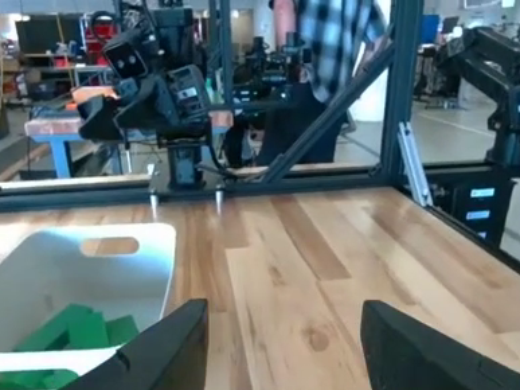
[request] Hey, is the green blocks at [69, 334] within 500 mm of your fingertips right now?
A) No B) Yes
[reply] B
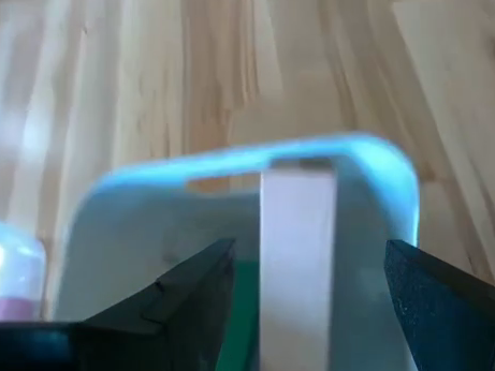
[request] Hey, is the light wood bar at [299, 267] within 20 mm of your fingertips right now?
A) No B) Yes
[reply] B
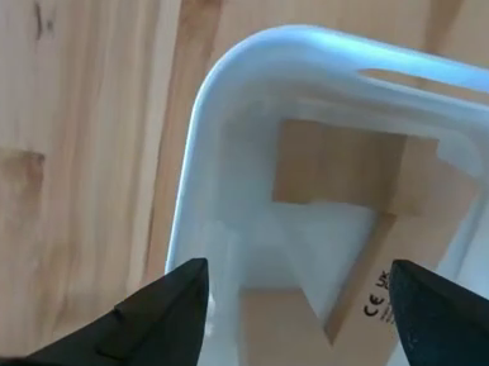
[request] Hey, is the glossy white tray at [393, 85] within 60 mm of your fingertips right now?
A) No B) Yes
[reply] A
